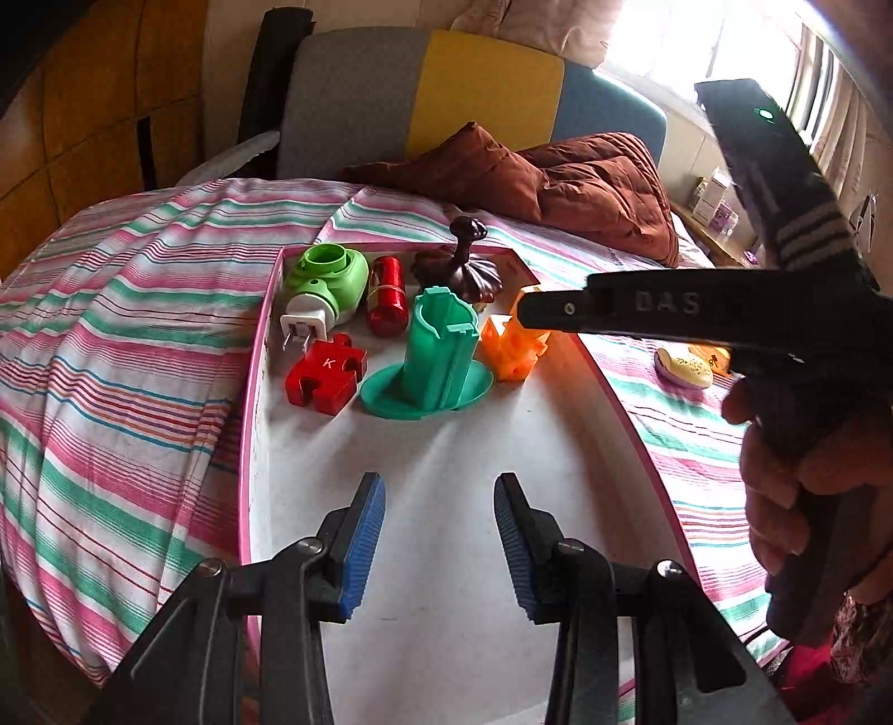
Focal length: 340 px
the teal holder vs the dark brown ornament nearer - the teal holder
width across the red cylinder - 0.024 metres
